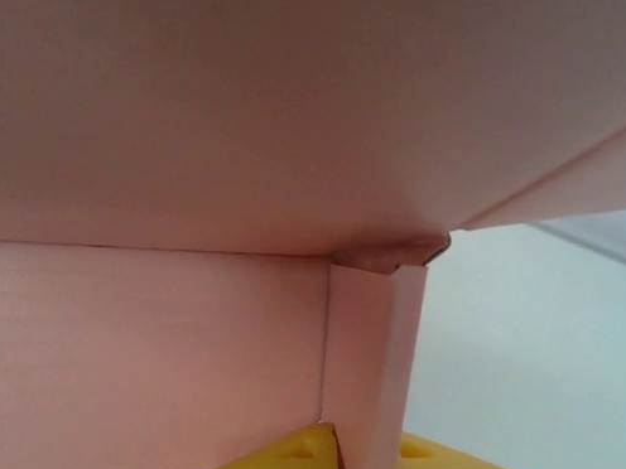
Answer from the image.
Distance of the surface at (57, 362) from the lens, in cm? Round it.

9 cm

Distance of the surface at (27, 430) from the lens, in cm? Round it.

9 cm

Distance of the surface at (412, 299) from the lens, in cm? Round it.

6 cm

